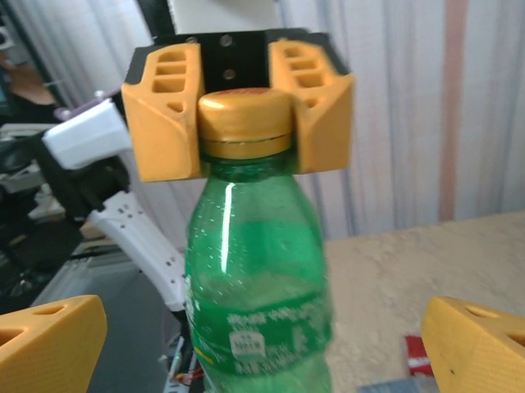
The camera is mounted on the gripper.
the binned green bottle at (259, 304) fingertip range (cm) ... 0.6
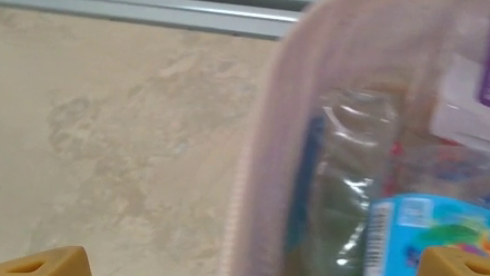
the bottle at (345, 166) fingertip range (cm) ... 16.5
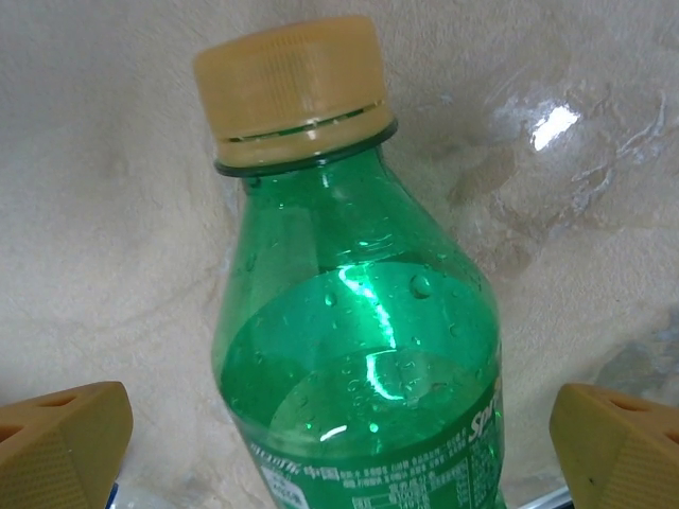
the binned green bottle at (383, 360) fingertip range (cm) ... 2.6
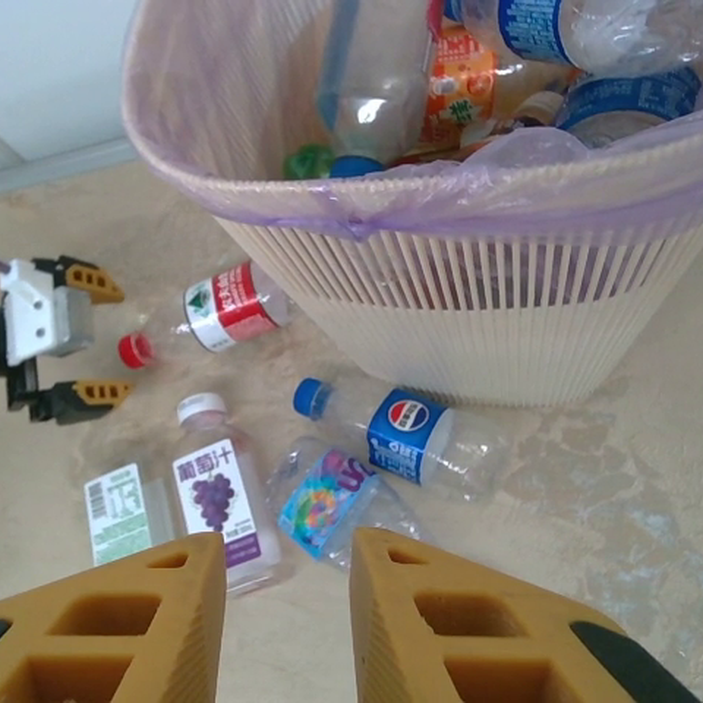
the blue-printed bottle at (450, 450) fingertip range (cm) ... 30.1
